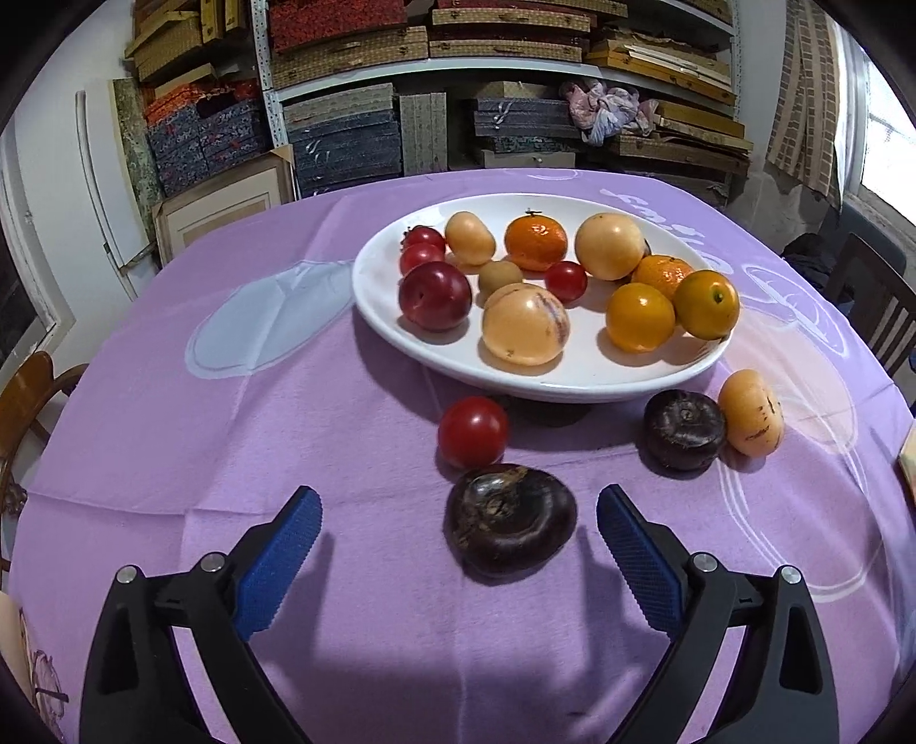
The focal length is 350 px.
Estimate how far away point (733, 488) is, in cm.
13.1
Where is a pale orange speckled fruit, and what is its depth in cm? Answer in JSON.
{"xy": [750, 419], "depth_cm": 12.3}
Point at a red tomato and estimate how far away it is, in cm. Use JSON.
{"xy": [473, 432], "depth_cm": 13.7}
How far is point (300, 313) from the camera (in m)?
0.251
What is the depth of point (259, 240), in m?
0.398
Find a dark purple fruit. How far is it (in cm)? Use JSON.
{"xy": [511, 518], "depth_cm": 11.1}
